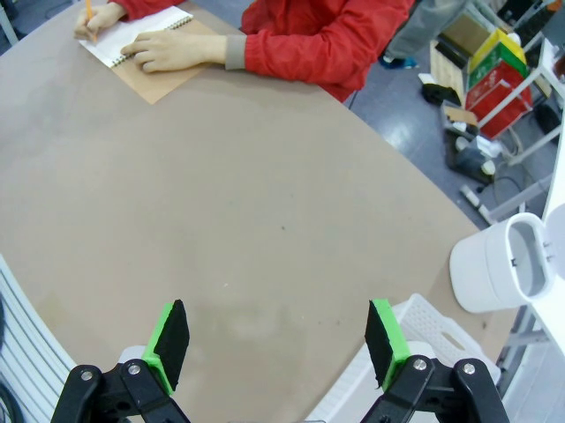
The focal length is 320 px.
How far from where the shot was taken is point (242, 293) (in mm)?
414

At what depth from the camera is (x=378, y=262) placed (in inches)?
18.17

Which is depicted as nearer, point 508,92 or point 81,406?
point 81,406

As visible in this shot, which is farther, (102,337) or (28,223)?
(28,223)

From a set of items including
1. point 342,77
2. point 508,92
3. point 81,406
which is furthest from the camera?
point 508,92

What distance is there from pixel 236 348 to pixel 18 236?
0.37 metres

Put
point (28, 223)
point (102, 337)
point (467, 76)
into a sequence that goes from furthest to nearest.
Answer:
point (467, 76) → point (28, 223) → point (102, 337)

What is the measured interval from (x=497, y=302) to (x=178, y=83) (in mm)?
622

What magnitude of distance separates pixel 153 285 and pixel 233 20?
1970 mm

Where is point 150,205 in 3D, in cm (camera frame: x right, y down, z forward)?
(-18.5, -2.0, 42.8)

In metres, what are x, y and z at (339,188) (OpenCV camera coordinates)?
(0.089, -0.049, 0.490)

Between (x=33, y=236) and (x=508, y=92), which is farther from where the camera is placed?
(x=508, y=92)

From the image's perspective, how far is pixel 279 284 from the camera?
1.399 feet

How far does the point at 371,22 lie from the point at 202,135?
356 mm

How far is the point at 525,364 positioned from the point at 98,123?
2.04 m

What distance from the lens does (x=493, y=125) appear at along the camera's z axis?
1.74 meters

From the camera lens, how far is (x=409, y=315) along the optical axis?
0.39 metres

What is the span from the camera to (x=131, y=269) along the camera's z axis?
395mm

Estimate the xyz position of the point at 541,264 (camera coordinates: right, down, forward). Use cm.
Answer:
(41.2, 7.2, 38.6)

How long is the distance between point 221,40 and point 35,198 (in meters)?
0.40

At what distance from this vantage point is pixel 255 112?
508 mm

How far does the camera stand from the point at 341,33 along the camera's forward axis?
0.50 meters

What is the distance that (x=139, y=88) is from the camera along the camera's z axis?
486mm
